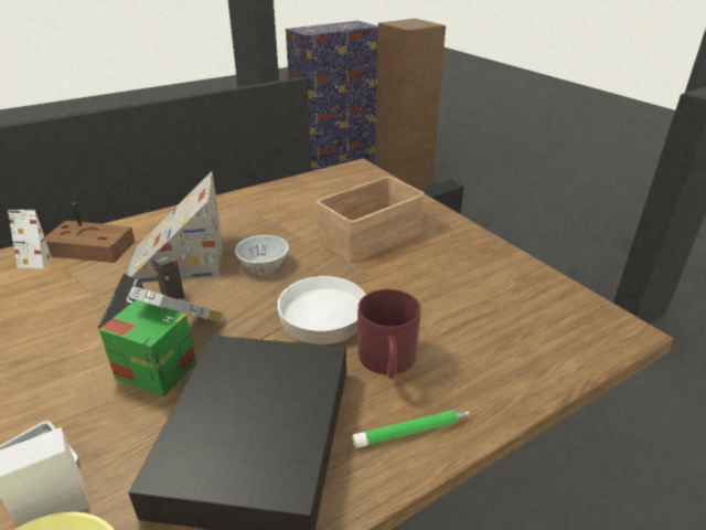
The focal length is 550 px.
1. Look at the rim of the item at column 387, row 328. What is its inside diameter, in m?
0.078 m
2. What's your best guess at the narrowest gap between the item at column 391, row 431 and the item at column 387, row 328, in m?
0.057 m
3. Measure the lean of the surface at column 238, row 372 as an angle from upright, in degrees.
90°
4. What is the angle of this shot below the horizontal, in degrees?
33°
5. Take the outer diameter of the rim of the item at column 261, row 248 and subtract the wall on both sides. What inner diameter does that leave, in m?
0.083 m
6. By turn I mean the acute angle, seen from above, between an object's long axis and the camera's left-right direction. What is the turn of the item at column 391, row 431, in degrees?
17°
